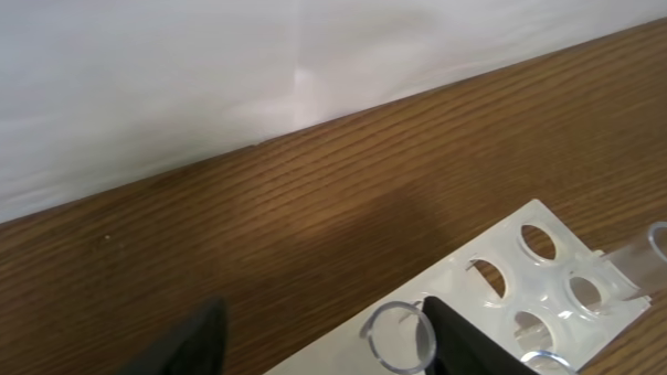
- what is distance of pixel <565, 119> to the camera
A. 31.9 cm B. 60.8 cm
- A.
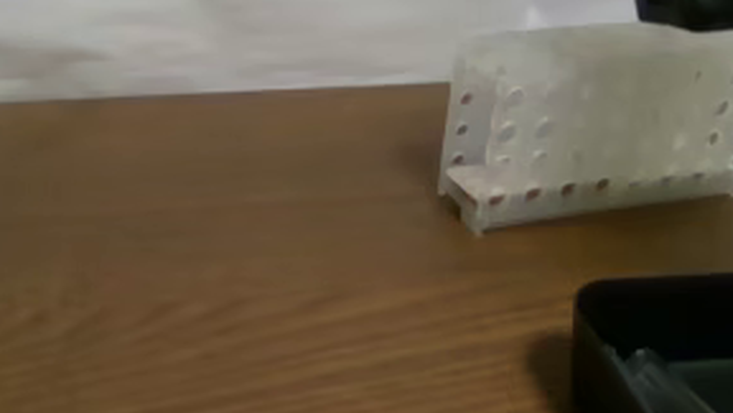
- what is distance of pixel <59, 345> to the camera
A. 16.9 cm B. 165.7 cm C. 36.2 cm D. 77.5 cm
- C.
